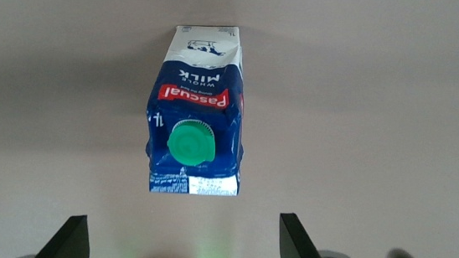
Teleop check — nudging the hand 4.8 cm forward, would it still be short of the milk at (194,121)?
Yep.

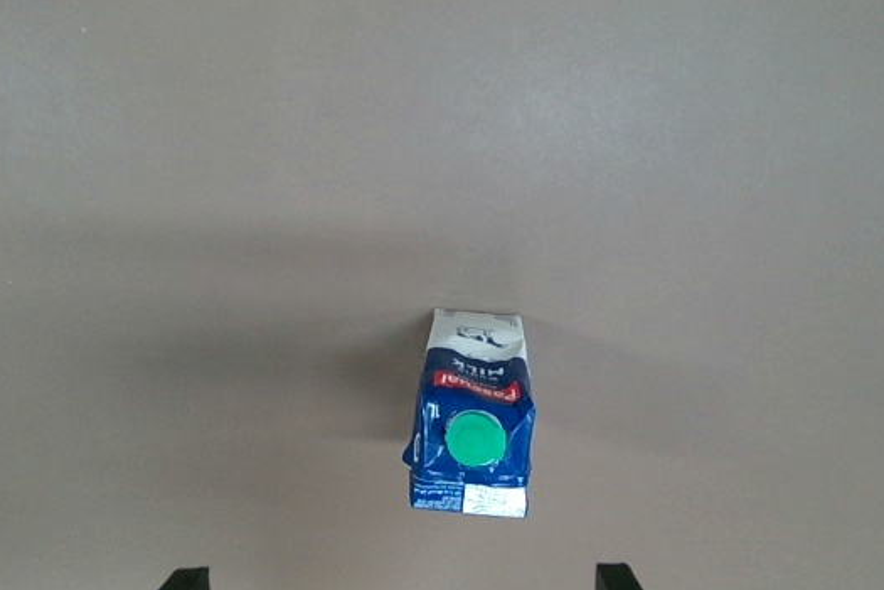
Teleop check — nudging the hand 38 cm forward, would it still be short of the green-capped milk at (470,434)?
Nope.

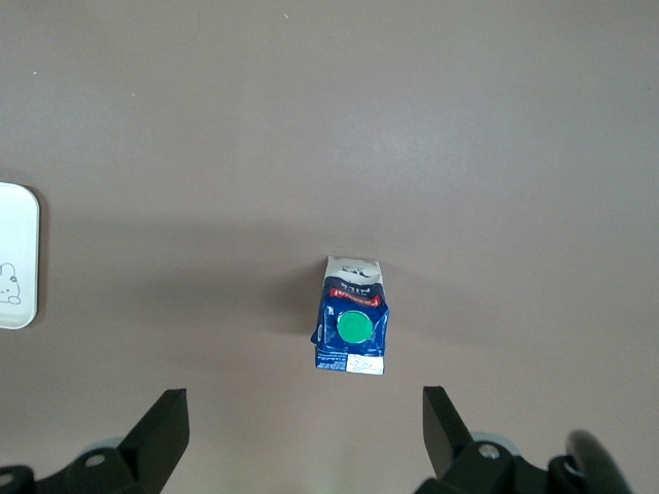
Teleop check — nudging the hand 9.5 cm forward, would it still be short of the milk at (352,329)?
Yep.

